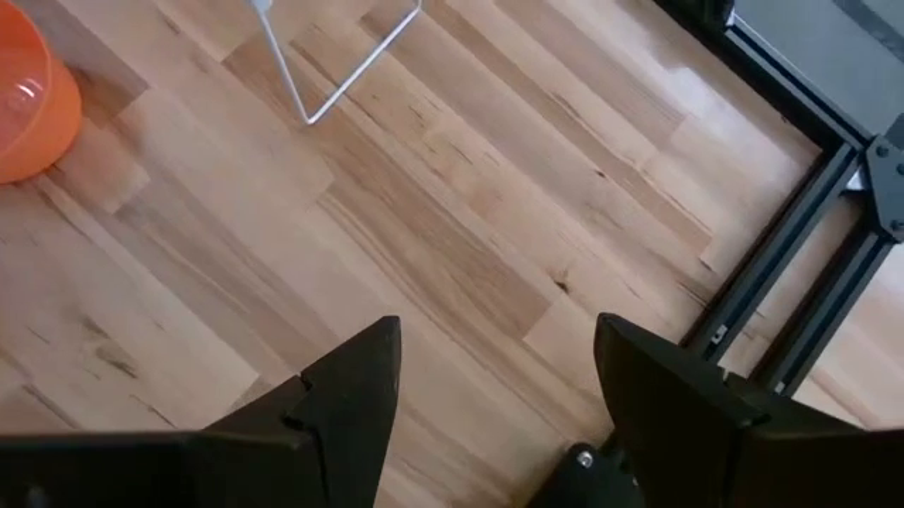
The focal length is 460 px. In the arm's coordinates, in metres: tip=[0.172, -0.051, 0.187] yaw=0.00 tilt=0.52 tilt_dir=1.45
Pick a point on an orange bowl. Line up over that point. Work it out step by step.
Orange bowl: at (28, 92)
Spot straight below the gripper: (456, 331)
Error right in the picture ~ -0.284 m
Error up in the picture ~ 0.154 m
Picture right, in the arm's axes = (cos(yaw), sin(yaw)) = (cos(0.00), sin(0.00)) = (1.000, 0.000)
Picture up, in the arm's axes = (-sin(yaw), cos(yaw)) = (0.000, 1.000)
Move = error right * picture right + error up * picture up = -0.284 * (1.000, 0.000) + 0.154 * (0.000, 1.000) = (-0.284, 0.154) m
New position = tip + move = (0.172, -0.051) + (-0.284, 0.154) = (-0.112, 0.103) m
Distance to move = sqrt((-0.284)**2 + 0.154**2) = 0.323 m
Lined up before the move (within 0.02 m)? 0.323 >= 0.02, so no
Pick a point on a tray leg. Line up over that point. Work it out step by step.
Tray leg: at (348, 83)
Spot straight below the gripper: (456, 331)
Error right in the picture ~ -0.079 m
Error up in the picture ~ 0.175 m
Picture right, in the arm's axes = (cos(yaw), sin(yaw)) = (cos(0.00), sin(0.00)) = (1.000, 0.000)
Picture up, in the arm's axes = (-sin(yaw), cos(yaw)) = (0.000, 1.000)
Move = error right * picture right + error up * picture up = -0.079 * (1.000, 0.000) + 0.175 * (0.000, 1.000) = (-0.079, 0.175) m
New position = tip + move = (0.172, -0.051) + (-0.079, 0.175) = (0.093, 0.124) m
Distance to move = sqrt((-0.079)**2 + 0.175**2) = 0.192 m
Lined up before the move (within 0.02 m)? 0.192 >= 0.02, so no
